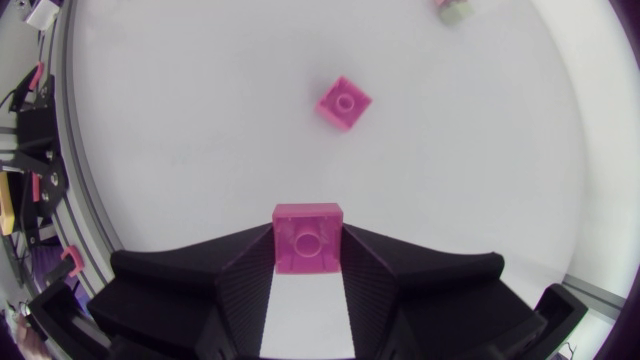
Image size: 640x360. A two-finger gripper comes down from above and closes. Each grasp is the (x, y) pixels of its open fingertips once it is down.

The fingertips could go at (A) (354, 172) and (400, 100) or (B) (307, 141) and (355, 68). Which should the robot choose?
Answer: B

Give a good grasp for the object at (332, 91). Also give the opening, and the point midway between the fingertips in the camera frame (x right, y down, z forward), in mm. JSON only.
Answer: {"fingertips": [[314, 87], [365, 128]], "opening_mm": 54, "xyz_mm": [24, -50, 179]}

